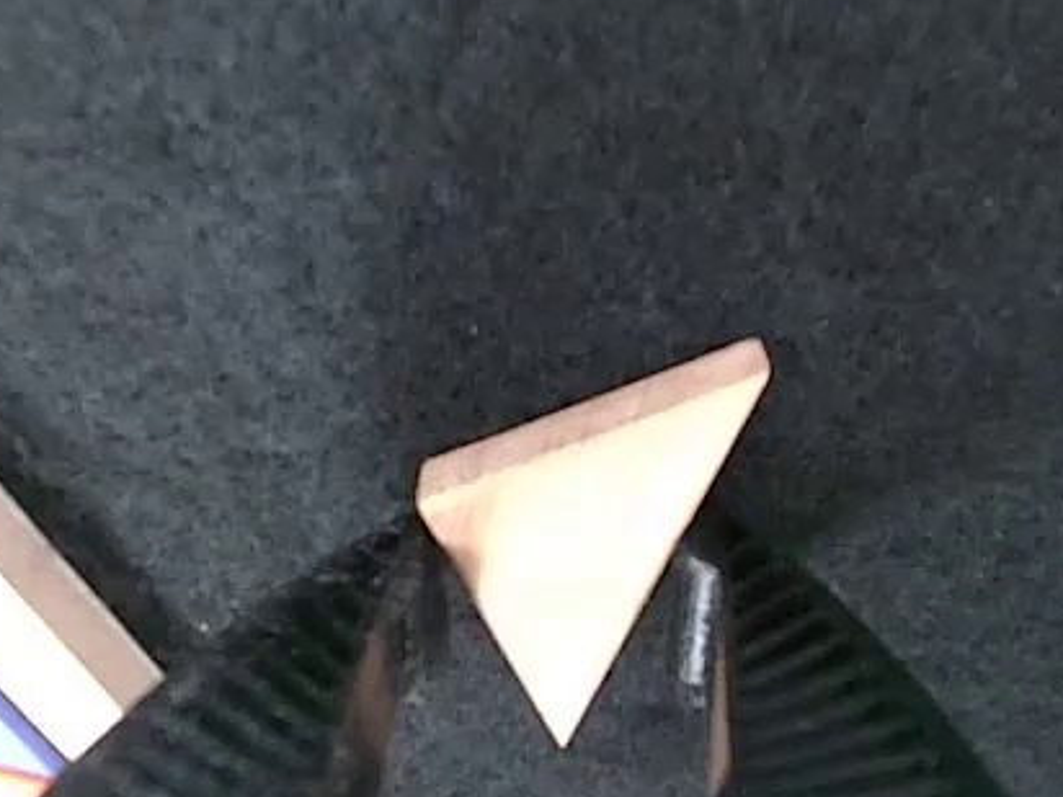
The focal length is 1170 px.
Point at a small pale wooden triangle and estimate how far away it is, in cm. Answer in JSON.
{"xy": [558, 514], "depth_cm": 11.7}
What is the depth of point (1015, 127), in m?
0.101
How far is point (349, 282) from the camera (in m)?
0.112
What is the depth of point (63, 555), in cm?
13.0
